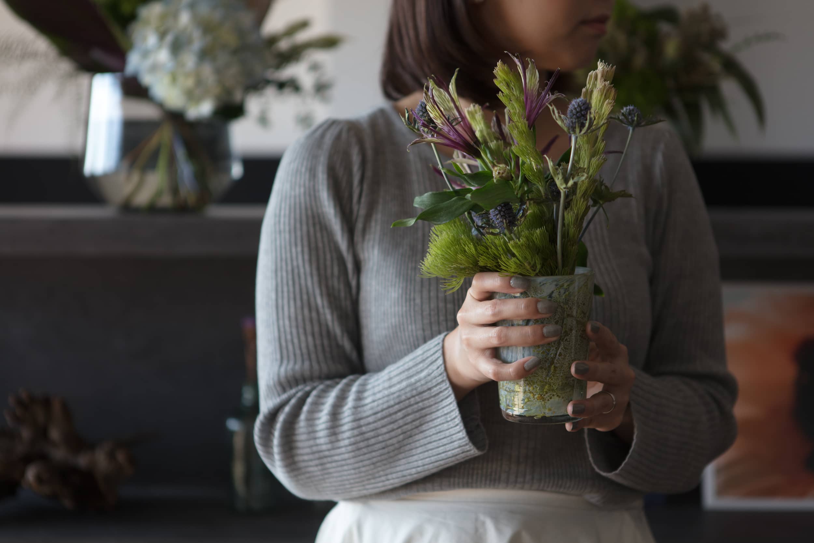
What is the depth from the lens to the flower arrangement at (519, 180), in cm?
144.7
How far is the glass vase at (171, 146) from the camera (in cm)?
226.1
